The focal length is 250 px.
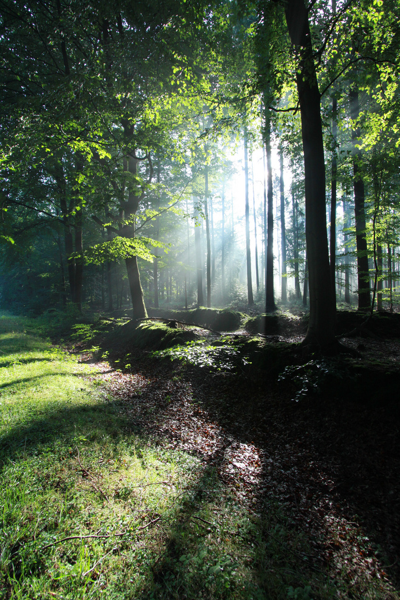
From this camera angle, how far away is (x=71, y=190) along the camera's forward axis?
16172 mm

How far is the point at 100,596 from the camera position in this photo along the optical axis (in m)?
1.66

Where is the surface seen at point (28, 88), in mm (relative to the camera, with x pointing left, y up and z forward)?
(8489, 10436, 12281)

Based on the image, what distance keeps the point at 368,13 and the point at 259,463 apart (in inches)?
378

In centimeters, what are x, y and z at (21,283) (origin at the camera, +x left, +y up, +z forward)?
(2313, 213, 3231)

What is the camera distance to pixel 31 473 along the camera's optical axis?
2.56 metres

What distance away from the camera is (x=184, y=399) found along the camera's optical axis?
576 cm

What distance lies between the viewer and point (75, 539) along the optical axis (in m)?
1.98

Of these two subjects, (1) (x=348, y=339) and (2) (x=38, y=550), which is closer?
(2) (x=38, y=550)

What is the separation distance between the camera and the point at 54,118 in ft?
23.6

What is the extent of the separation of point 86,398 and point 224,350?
351 centimetres

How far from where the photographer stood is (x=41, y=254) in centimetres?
2773

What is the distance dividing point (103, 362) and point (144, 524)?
7.86 metres

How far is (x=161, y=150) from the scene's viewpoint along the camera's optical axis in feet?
33.4

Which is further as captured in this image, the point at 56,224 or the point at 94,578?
the point at 56,224

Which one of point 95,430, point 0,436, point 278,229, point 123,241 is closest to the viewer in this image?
point 0,436

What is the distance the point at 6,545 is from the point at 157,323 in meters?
9.60

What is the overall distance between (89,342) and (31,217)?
16.7 meters

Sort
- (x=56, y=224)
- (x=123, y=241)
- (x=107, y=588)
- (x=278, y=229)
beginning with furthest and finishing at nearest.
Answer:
1. (x=278, y=229)
2. (x=56, y=224)
3. (x=123, y=241)
4. (x=107, y=588)

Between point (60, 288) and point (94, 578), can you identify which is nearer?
point (94, 578)

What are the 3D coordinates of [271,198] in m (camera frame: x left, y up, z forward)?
(-4.54, 6.43, 15.69)

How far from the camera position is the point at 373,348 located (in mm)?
7109

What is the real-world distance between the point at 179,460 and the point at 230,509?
1.01 metres
